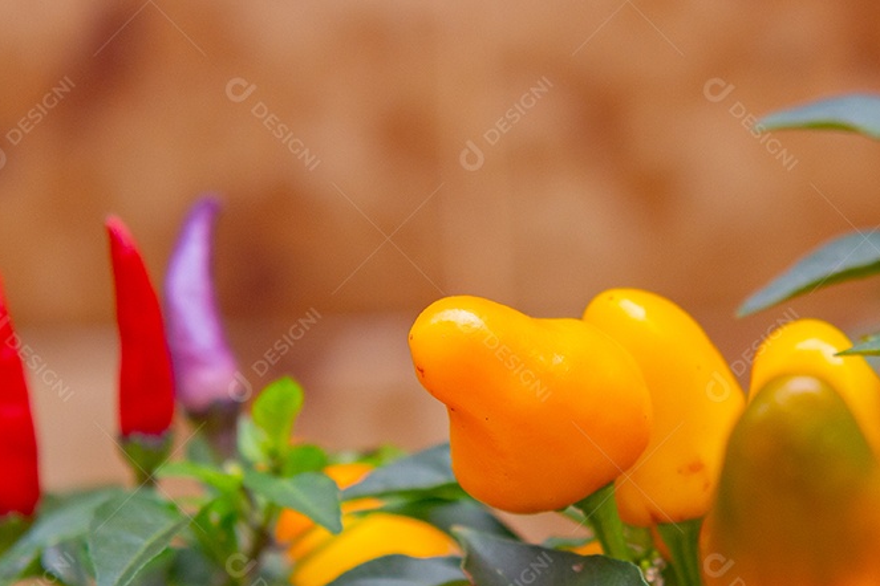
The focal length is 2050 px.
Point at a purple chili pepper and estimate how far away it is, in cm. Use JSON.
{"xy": [199, 328], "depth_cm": 28.4}
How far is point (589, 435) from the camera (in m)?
0.223
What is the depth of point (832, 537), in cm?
18.1
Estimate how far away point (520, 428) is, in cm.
22.0
